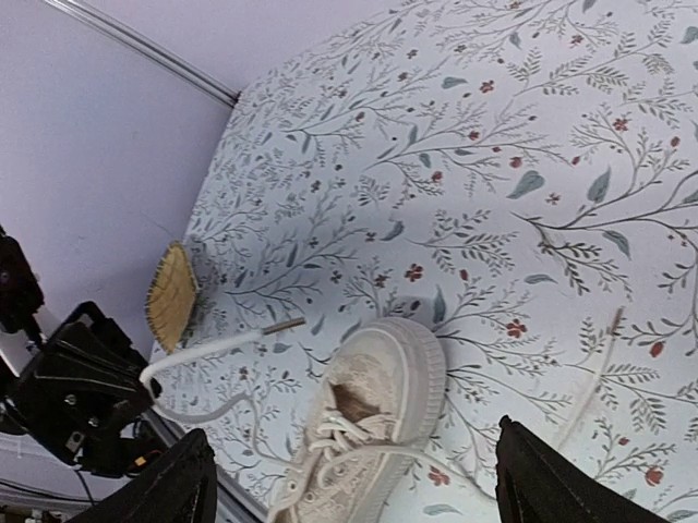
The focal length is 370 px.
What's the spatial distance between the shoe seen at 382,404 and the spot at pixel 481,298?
The Euclidean distance from the shoe seen at 382,404 to the spot at pixel 481,298 measures 108mm.
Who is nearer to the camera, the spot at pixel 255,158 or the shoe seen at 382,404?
Of the spot at pixel 255,158 and the shoe seen at 382,404, the camera is closer to the shoe seen at 382,404.
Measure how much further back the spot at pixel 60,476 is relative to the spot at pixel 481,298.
Along the optical axis, the spot at pixel 60,476 is offset behind the spot at pixel 481,298 by 266mm.
